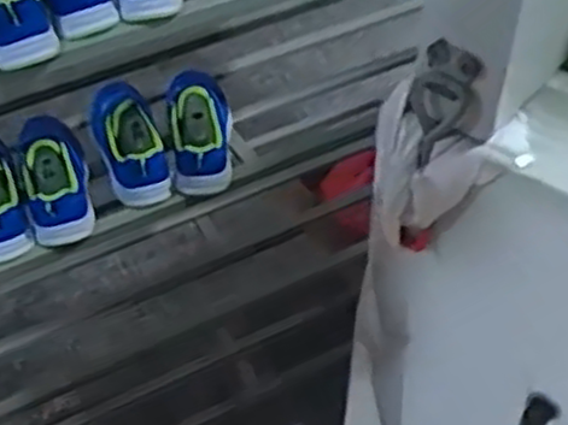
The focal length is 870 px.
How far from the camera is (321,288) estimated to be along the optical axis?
1368 mm

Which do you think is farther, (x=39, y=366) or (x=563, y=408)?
(x=39, y=366)

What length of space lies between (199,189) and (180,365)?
1.564 feet

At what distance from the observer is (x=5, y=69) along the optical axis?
74.7 cm

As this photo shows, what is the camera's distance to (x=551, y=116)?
39.2cm

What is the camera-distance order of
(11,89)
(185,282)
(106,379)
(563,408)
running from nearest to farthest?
(563,408)
(11,89)
(106,379)
(185,282)

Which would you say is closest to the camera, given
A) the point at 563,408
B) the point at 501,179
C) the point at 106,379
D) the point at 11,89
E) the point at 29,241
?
the point at 501,179

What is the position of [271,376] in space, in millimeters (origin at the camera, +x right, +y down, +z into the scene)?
(-19, 255, 1355)

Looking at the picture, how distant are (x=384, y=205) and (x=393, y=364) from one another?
0.127 metres

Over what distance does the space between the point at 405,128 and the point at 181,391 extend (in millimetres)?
1036

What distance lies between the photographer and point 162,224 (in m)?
1.237

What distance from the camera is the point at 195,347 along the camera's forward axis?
135.9cm

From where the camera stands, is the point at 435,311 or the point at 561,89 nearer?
the point at 561,89

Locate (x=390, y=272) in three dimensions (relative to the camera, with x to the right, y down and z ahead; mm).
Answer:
(54, 31, 446)

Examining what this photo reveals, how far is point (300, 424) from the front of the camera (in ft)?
4.330

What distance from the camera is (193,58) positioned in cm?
116.9

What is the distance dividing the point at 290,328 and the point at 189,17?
679mm

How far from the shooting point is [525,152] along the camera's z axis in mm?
379

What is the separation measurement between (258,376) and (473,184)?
40.12 inches

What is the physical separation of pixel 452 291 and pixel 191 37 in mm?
818

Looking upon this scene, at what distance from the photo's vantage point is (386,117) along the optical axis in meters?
0.395

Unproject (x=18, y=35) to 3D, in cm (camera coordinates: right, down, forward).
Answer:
(-22.5, -15.1, 72.4)

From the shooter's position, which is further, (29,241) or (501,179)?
(29,241)
